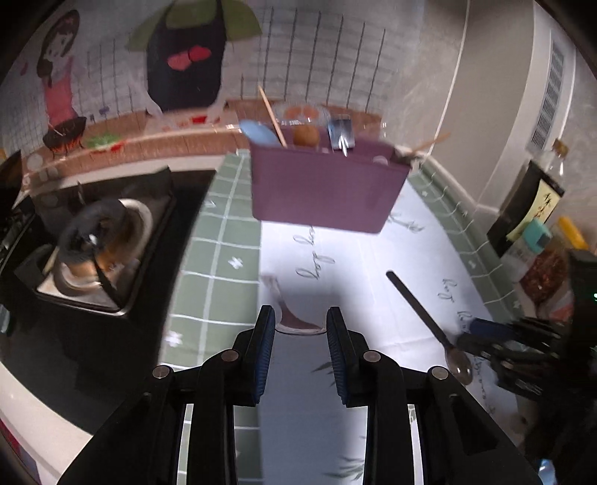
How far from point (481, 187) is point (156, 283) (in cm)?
51.3

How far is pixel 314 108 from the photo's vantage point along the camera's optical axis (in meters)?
0.38

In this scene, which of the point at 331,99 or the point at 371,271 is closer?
the point at 371,271

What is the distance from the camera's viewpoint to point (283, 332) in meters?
0.20

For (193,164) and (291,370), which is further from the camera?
(193,164)

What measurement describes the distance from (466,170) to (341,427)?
464 millimetres

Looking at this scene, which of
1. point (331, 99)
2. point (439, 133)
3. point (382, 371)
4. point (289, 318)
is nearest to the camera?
point (382, 371)

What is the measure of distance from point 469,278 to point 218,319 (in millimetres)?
338

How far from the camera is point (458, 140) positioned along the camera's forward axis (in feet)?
1.14

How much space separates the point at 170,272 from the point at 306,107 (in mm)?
370

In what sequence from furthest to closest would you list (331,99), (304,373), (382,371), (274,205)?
(331,99) > (274,205) > (304,373) > (382,371)

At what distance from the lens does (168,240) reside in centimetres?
24.8

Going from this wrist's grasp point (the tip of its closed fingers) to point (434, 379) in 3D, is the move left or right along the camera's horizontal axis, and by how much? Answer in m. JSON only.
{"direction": "right", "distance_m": 0.046}

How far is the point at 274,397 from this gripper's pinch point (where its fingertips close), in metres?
0.09

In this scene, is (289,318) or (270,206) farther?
(270,206)

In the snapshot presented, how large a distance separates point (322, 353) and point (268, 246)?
13.8cm

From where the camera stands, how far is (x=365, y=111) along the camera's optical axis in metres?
0.38

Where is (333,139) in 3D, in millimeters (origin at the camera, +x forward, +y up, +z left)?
(271, 146, -44)

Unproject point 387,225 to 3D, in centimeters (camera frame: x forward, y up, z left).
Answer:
(32.3, 4.0, -13.2)

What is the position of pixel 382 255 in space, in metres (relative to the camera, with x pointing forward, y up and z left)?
(0.280, -0.004, -0.106)

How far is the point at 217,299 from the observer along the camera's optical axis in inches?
8.23

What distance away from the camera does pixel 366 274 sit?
0.841 feet

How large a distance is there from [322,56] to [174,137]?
0.33 m

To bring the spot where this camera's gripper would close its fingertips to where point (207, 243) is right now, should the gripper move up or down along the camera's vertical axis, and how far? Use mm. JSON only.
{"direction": "up", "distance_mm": 44}

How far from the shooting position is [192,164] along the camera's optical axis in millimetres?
386

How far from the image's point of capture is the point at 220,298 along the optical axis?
0.21 m

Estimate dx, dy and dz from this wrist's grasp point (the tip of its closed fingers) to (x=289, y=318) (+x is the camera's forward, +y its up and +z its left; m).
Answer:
(0.078, -0.027, 0.009)
